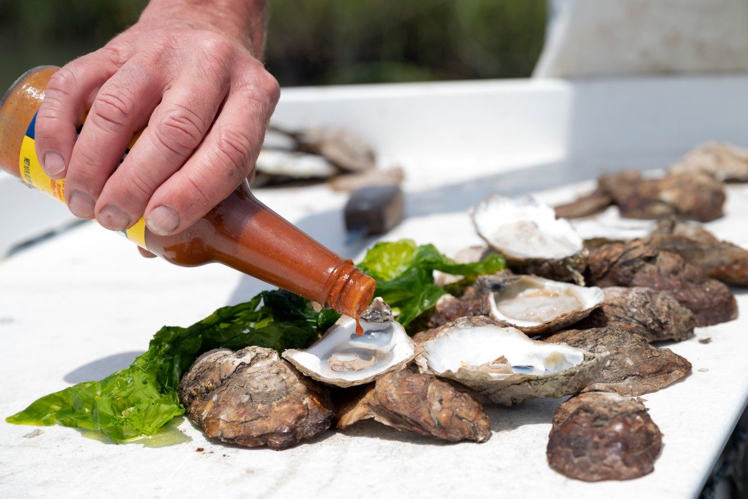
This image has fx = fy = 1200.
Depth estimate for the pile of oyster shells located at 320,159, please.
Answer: In camera coordinates, the pile of oyster shells located at 320,159 has a depth of 42.7in.
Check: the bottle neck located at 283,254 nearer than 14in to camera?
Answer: no
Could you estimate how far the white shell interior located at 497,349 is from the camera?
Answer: The white shell interior located at 497,349 sits 21.9in from the camera.
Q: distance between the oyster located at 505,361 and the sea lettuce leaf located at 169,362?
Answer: The Euclidean distance from the oyster located at 505,361 to the sea lettuce leaf located at 169,362 measures 6.4in.
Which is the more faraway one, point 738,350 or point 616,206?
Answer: Out of point 738,350 and point 616,206, the one further from the camera is point 616,206.
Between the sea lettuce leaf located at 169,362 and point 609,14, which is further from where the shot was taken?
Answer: Of the pair point 609,14 and the sea lettuce leaf located at 169,362, the one farther out is point 609,14.
